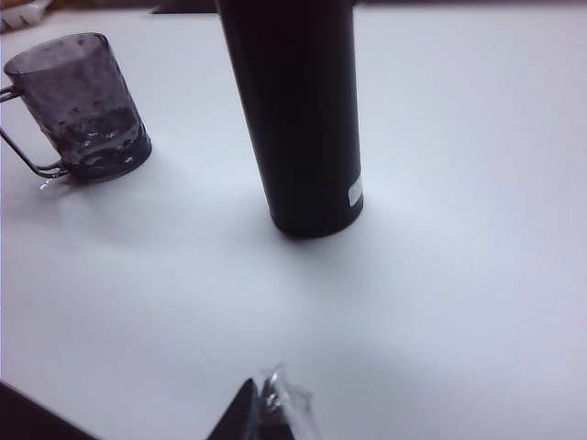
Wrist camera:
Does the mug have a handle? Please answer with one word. Yes
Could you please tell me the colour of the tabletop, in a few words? White
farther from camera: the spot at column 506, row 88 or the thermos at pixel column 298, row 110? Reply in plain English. It would be the spot at column 506, row 88.
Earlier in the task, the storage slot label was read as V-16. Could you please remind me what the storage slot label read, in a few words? V-16
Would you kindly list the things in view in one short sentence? A see-through mug with a handle, a tall black cylindrical container and part of the gripper are in view on or above a white surface.
